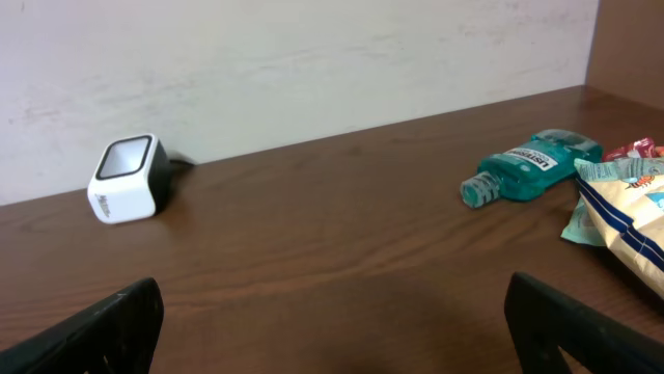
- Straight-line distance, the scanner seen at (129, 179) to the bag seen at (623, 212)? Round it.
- The real-world distance between the scanner and the bag is approximately 21 inches.
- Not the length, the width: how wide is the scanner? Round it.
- In reality, the scanner is 5 inches wide.
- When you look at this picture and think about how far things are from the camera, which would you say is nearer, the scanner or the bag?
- Out of the scanner and the bag, closest to the camera is the bag.
